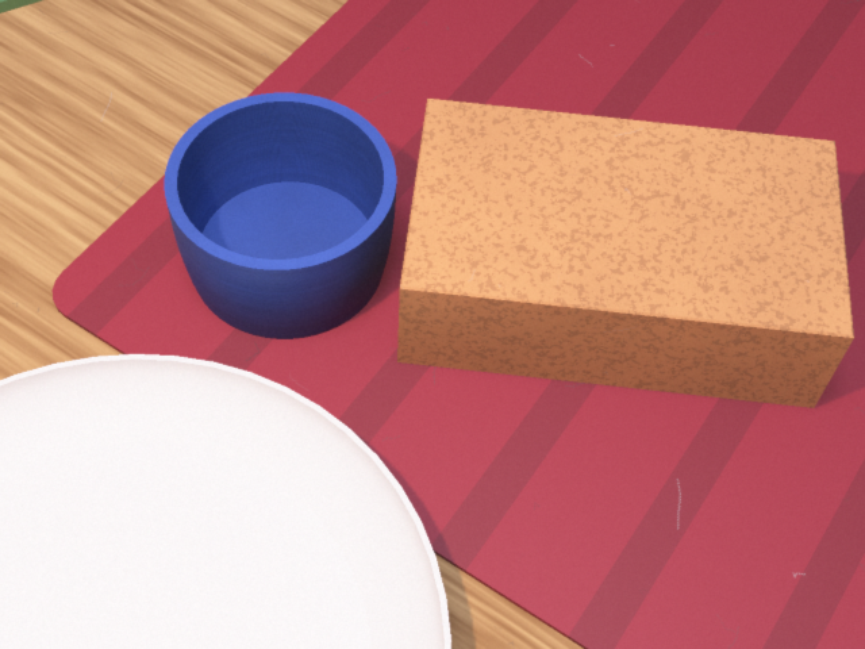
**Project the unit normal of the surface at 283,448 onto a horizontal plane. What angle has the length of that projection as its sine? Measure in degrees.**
32

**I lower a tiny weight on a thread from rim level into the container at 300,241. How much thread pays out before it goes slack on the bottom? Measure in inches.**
2

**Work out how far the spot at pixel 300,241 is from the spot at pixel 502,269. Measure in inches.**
4

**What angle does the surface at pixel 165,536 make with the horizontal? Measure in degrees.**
0

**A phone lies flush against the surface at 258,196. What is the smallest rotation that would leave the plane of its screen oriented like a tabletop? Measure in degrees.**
0

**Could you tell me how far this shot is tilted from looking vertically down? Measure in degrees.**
34

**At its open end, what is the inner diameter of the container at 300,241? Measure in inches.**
3

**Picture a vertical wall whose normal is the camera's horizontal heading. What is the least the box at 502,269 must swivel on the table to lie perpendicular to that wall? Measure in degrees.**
88

